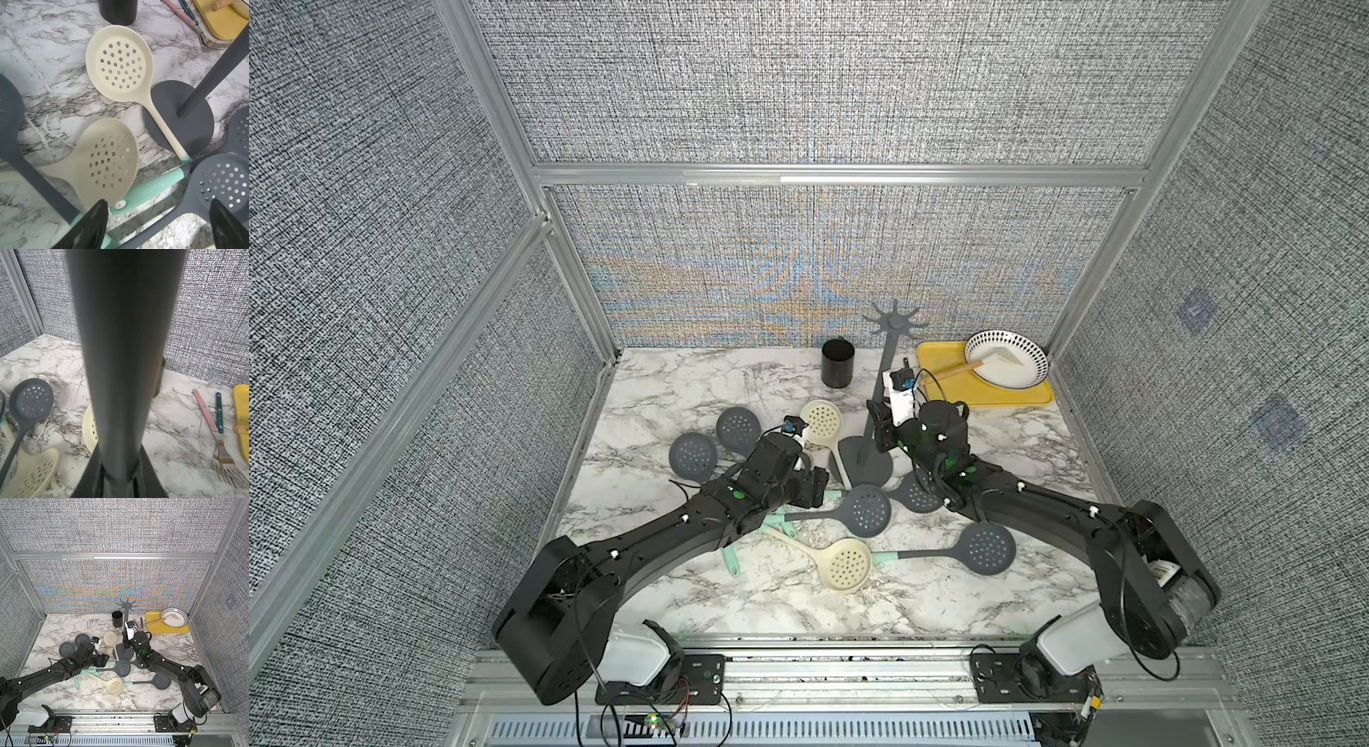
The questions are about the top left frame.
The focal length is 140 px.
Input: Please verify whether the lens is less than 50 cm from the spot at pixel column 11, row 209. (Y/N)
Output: Y.
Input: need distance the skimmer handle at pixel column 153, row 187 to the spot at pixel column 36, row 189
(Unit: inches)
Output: Approx. 5.1 in.
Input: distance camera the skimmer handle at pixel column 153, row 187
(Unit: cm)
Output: Approx. 17.0 cm.
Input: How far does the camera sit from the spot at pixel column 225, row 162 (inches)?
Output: Approx. 7.0 in.
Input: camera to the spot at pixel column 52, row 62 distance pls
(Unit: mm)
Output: Approx. 261 mm.
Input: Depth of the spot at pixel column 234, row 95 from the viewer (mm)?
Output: Approx. 259 mm.
